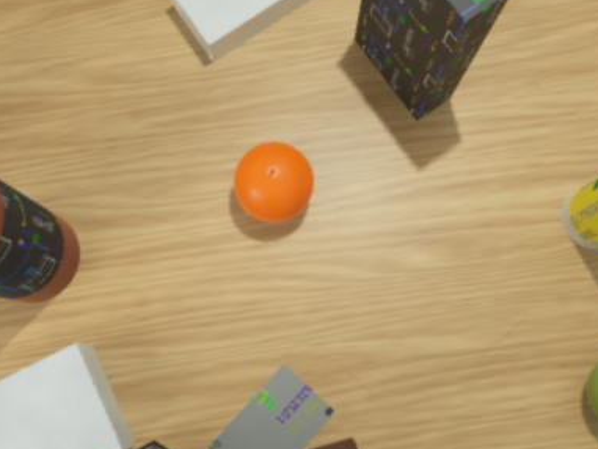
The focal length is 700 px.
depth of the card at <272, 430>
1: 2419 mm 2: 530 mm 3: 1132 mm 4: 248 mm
2
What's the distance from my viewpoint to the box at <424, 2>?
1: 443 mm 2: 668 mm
1
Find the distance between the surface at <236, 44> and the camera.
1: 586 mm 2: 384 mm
1
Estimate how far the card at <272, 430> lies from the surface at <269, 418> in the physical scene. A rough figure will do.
10 mm
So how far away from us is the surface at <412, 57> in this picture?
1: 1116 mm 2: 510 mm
2
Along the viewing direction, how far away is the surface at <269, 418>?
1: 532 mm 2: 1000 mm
1
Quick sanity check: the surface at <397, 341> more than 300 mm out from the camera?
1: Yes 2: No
1
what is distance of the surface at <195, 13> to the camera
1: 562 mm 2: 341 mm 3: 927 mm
1
